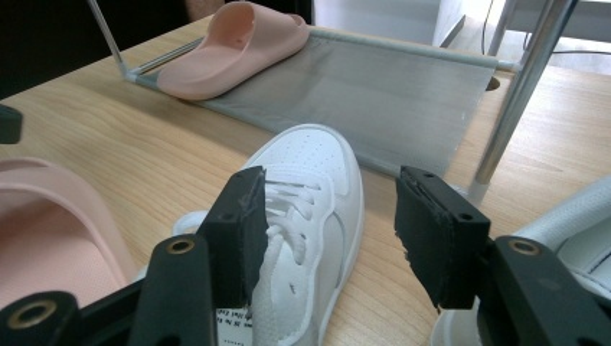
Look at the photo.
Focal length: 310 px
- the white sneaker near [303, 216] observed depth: 14.7 centimeters.
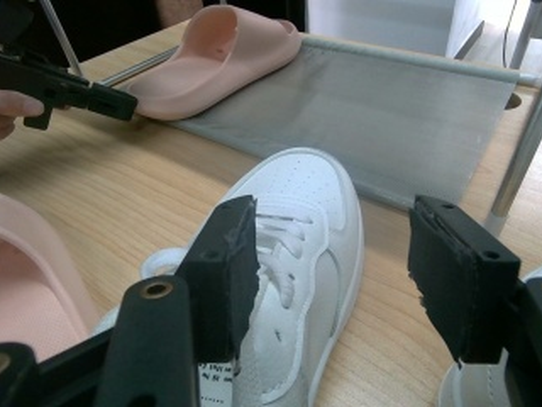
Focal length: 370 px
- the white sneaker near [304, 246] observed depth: 16.0 centimeters.
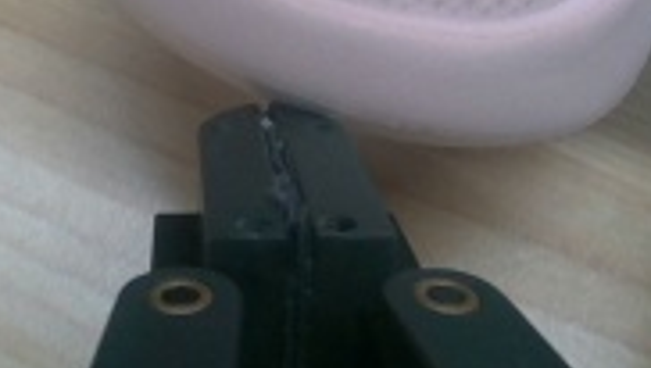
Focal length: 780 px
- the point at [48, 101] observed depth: 13.4 centimeters.
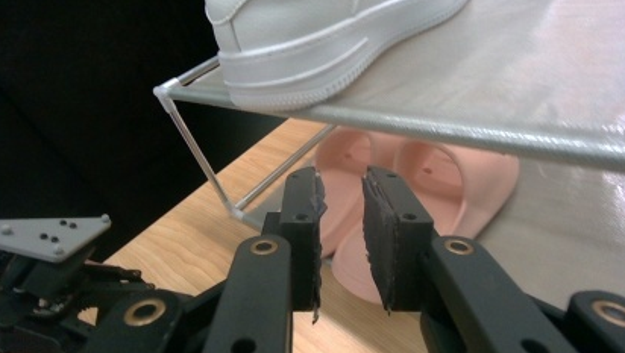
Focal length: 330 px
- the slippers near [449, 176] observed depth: 35.5 centimeters.
